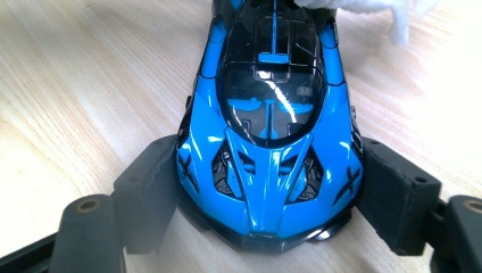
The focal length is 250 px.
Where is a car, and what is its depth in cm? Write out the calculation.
Pixel: (269, 155)
Edge pixels: (180, 125), (356, 125)
Size in pixels = 356 − 180 = 176 px
Actual size ≈ 5.9 cm
Depth = focal length × actual size / size in pixels = 250 × 5.9 / 176 = 8.4 cm
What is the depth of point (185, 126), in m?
0.083
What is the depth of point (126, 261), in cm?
8.6
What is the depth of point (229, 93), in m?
0.098
